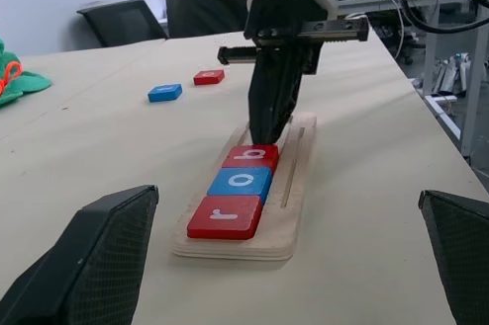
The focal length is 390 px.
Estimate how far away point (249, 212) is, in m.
0.183
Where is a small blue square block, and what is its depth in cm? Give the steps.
Pixel: (232, 182)
Opposite edges: (215, 178), (270, 185)
Size in pixels = sqrt((270 - 215)^2 + (185 - 178)^2) = 55 px
Physical size: about 3.1 cm
Depth = focal length * physical size / size in pixels = 390 * 3.1 / 55 = 22.0 cm
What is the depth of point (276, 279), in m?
0.169
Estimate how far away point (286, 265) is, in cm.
17.6
